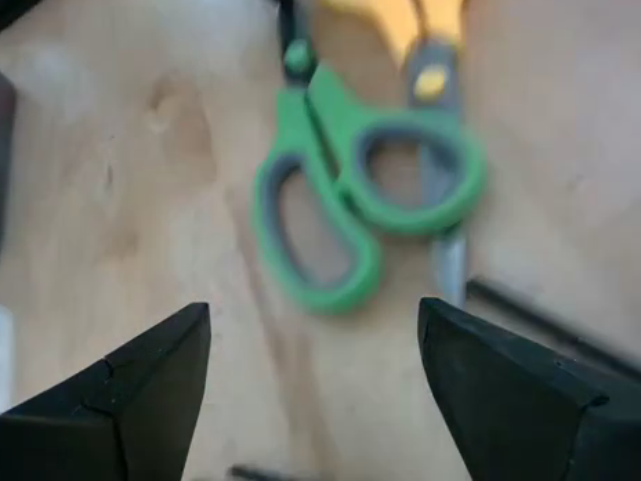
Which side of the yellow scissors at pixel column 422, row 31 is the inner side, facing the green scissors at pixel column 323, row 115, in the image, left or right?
left
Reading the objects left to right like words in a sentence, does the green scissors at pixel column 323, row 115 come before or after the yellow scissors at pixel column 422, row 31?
before
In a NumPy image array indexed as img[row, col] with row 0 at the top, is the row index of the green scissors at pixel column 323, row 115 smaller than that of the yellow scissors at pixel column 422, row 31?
no
